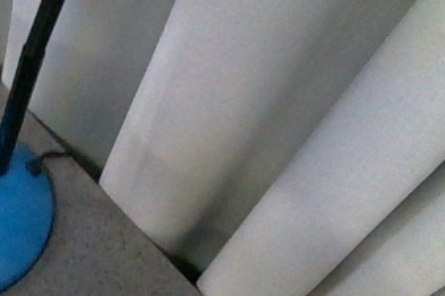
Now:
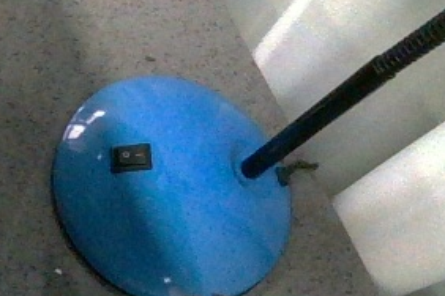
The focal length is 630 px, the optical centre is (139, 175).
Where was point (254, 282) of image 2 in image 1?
[32, 263]
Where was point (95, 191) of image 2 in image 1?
out of view
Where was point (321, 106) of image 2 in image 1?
[10, 96]
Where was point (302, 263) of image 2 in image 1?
[75, 236]
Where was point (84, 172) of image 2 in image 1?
out of view
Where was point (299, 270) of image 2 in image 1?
[73, 242]
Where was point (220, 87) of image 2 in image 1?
out of view
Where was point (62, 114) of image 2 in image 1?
out of view
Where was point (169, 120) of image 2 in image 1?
out of view
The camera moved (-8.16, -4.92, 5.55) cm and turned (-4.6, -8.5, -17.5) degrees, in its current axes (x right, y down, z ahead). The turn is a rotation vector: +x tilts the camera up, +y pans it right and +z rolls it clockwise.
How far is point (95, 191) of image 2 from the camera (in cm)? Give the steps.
In image 1: out of view, so can't triangulate
Depth by eye ≈ 32.1 cm
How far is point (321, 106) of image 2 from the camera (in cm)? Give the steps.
In image 1: (10, 96)
Lens distortion: small
Corrected for the turn = (10, 96) rotated by (4.6, 8.5, 17.5) degrees = (140, 25)
Parallax in x = 140 - 321 = -181 px
Pixels from centre = 140 - 139 = 1 px
Depth = (focal length · move right - pixels from centre · move ahead) / parallax = (630 · (-8.16) - 1 · 5.55) / (-181) = (-5140.8 - 5.55) / (-181) = -5146.35 / (-181) = 28.4 cm
